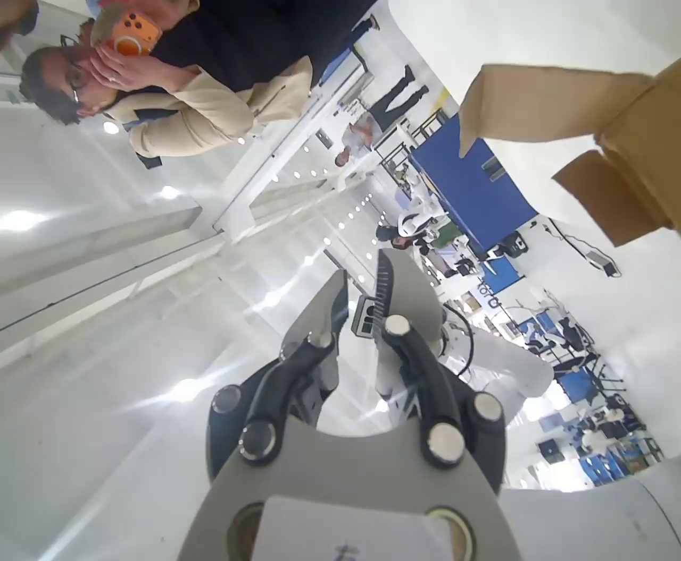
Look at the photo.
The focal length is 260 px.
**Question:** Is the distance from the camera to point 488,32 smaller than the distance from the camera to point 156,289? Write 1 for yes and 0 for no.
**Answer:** 1

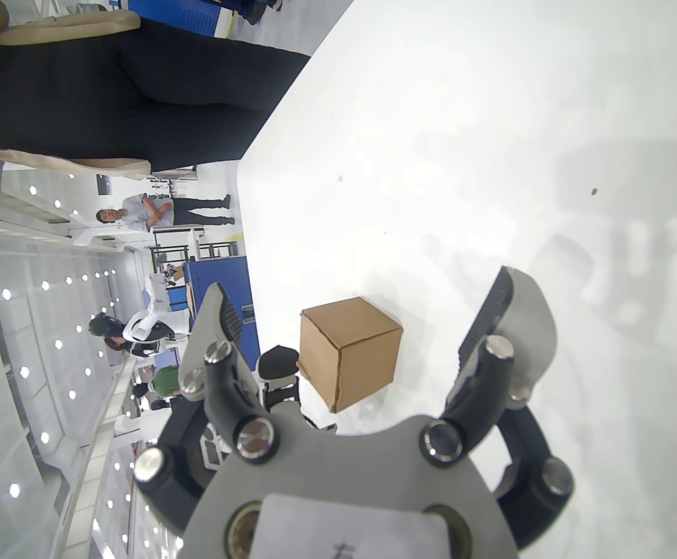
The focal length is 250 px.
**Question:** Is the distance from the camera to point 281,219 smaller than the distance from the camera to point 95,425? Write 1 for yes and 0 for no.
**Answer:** 1

